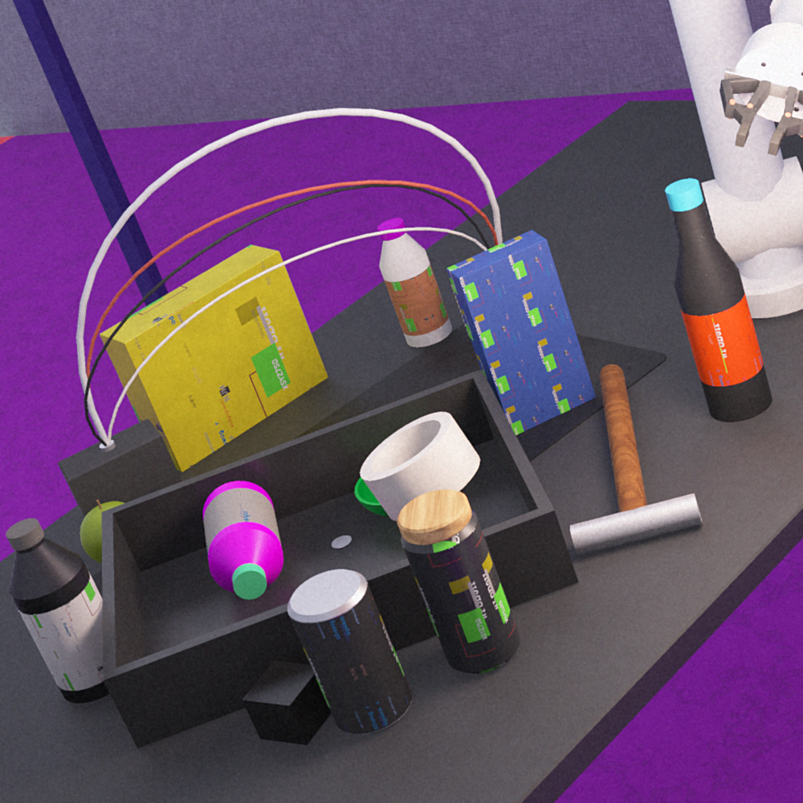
Question: How wide do my fingers need to spread to hold the bottle @ (715, 313), in m? Use a full sentence.
Answer: The physical width of the bottle @ (715, 313) comes out to 0.06 meters.

Question: Next: overall length of the can. (Unit: m) Use a full sentence.
Answer: Physically, the can is about 0.13 meters in length.

Question: What length does the bottle @ (715, 313) have, in m? Use a full sentence.
Answer: From one end to the other, the bottle @ (715, 313) is roughly 0.24 meters.

Question: Depth reading at the can, in m? Use a full sentence.
Answer: The camera sees the can at a depth of 1.33 meters.

Question: Camera distance of the coin, in m? Use a full sentence.
Answer: Measured from the camera, the coin is 1.63 meters away.

Question: open gripper how much for the can, in m? Use a full sentence.
Answer: The estimated width of the can is 0.06 meters.

